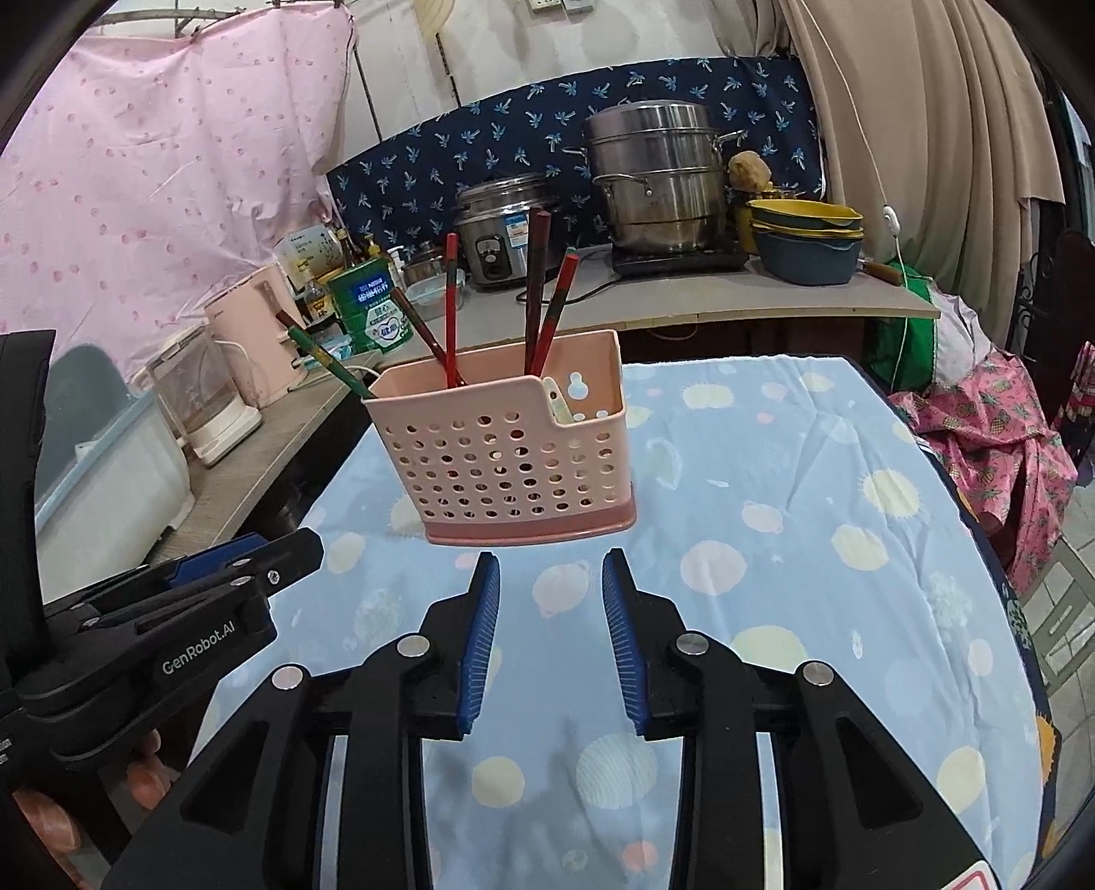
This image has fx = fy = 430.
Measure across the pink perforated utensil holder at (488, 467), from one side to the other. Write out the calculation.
True size ~ 15.8 cm
Opposite edges: (488, 348), (516, 544)
Apparent size = sqrt((516 - 488)**2 + (544 - 348)**2) = 198 px
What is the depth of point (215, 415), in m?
0.56
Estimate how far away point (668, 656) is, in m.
0.08
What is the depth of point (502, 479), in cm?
30.7
